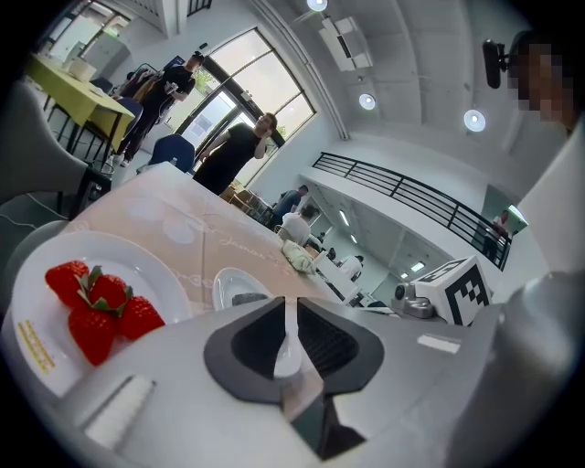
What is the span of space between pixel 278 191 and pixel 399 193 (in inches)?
145.47

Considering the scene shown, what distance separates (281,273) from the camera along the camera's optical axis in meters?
0.399

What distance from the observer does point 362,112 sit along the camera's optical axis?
3.849 m

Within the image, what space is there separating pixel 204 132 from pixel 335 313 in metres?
4.426

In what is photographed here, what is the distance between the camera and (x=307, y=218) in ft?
5.775

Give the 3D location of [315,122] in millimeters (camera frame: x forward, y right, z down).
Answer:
(4100, 822, -3807)

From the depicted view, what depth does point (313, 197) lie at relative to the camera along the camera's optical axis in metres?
5.359

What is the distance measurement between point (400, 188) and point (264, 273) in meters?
4.027

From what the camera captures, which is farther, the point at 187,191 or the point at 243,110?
the point at 243,110

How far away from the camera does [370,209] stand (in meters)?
3.350

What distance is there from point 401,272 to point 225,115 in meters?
8.053

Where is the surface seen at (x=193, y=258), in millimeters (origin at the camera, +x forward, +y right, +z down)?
(183, -151, 42)

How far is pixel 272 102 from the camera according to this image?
320.0cm

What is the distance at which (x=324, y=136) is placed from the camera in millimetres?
4532

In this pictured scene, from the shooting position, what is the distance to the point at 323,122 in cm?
421.7

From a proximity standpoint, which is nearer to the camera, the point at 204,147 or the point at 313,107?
the point at 204,147

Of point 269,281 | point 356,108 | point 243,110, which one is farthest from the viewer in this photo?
point 356,108
